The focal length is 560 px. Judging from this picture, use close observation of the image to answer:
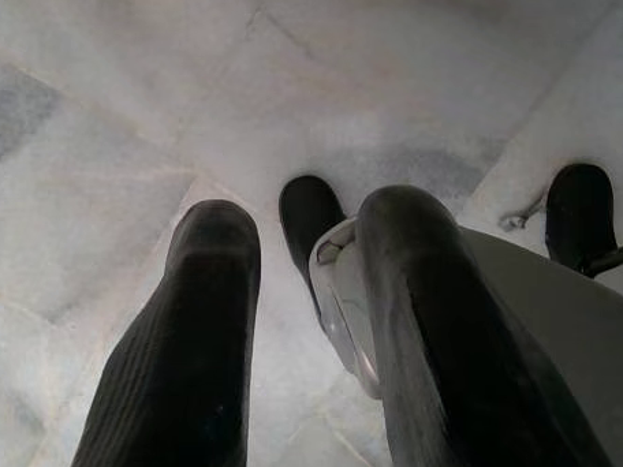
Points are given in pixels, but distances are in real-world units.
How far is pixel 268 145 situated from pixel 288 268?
0.485 feet

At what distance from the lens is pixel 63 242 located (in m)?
0.65

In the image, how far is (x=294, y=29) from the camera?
0.63 meters

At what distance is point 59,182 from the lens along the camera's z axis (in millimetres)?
637

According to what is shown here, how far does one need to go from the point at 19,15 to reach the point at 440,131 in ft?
1.67

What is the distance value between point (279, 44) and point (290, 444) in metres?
0.48

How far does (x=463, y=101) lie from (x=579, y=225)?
7.53 inches

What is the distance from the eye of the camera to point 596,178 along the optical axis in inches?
26.00

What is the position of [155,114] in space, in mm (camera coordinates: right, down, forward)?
(-183, -140, 633)

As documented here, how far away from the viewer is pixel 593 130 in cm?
66.3

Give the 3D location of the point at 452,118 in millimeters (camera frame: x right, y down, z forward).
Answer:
(163, -135, 653)

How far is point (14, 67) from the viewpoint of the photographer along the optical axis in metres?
0.62

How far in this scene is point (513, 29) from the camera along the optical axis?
64.0 centimetres

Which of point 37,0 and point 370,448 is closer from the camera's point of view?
point 37,0

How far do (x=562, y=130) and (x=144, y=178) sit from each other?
0.49 meters

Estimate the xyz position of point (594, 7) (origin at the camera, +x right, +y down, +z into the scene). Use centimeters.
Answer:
(32.1, -25.8, 64.1)

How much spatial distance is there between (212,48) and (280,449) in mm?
491

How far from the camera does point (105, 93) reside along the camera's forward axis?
2.055 ft

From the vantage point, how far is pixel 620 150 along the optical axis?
0.67 meters
